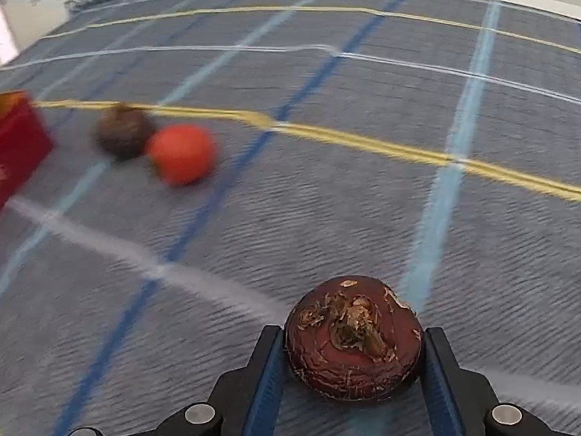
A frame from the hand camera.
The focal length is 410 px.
* **the dark brown wrinkled fruit at [350, 339] - width (centimetres):** 3.5
* **estimated depth of the dark brown wrinkled fruit at [350, 339] (centimetres):** 10.6
